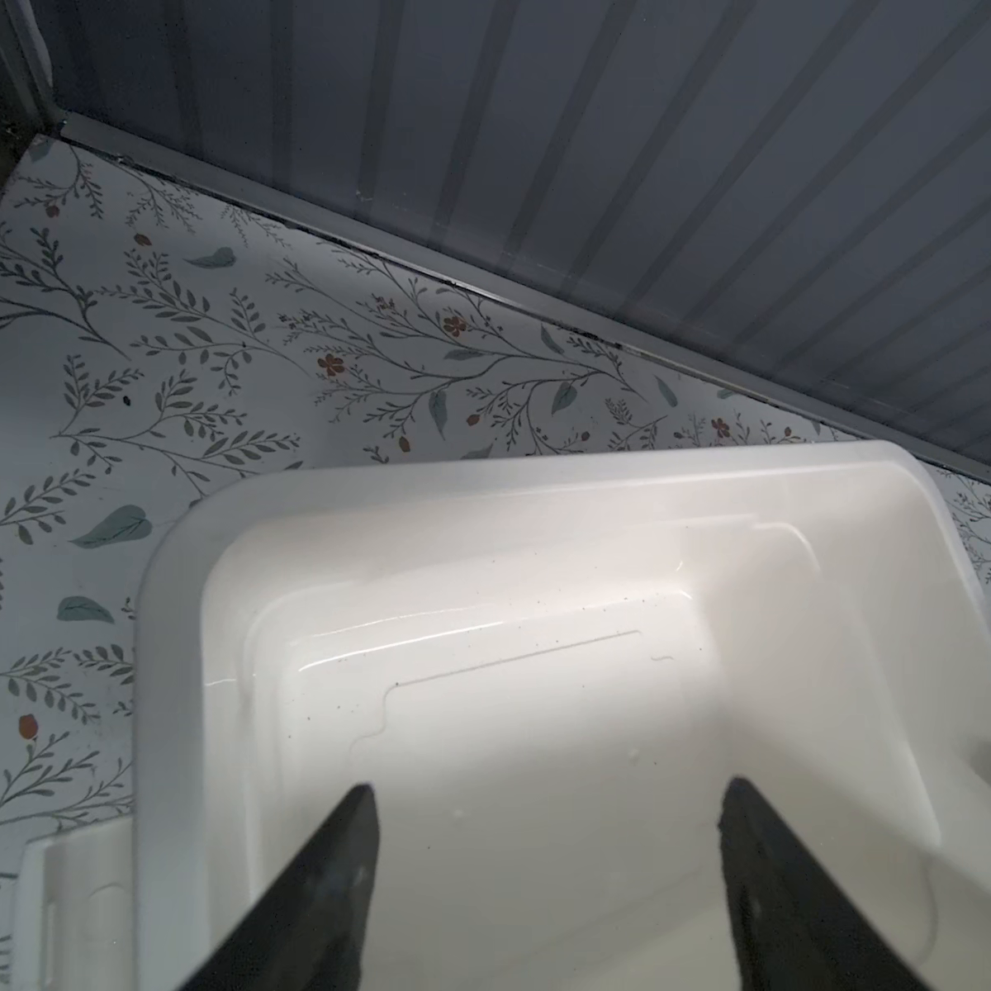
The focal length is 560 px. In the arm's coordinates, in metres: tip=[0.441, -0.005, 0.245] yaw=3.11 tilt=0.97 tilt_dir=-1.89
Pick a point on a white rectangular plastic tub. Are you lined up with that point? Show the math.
White rectangular plastic tub: pixel (533, 642)
Going straight down, the gripper lands at: (372, 794)
Offset right in the picture ≈ 0.084 m
Offset up in the picture ≈ 0.076 m
Picture right, in the arm's axes = (cos(yaw), sin(yaw)) = (cos(3.11), sin(3.11)) = (-1.000, 0.032)
Picture up, in the arm's axes = (-sin(yaw), cos(yaw)) = (-0.032, -1.000)
Move = offset right × picture right + offset up × picture up = 0.084 × (-1.000, 0.032) + 0.076 × (-0.032, -1.000) = (-0.086, -0.073) m
Target = tip + move = (0.441, -0.005) + (-0.086, -0.073) = (0.355, -0.078) m
Length of the move = √((-0.086)² + (-0.073)²) = 0.113 m
Lined up (within 0.02 m)? 0.113 ≥ 0.02, so no
